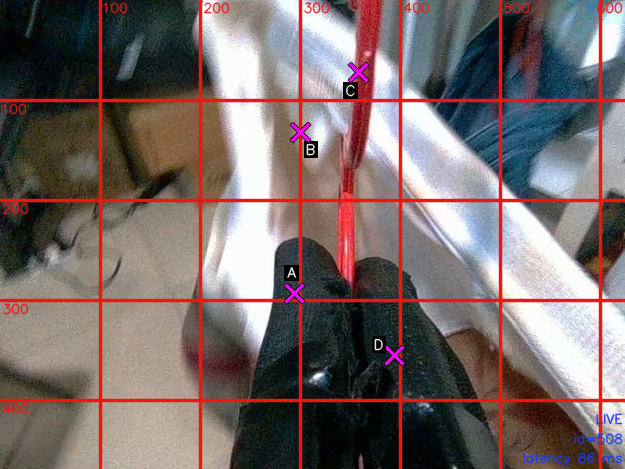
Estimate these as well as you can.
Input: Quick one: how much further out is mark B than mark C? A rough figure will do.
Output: Mark B is 7 cm farther back.
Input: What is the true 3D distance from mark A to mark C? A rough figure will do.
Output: Estimated: 5 cm.
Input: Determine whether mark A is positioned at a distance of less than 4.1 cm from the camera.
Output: no
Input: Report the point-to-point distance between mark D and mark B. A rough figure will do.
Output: Close to 11 cm.
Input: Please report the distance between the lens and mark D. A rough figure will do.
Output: Mark D sits about 6 cm away.
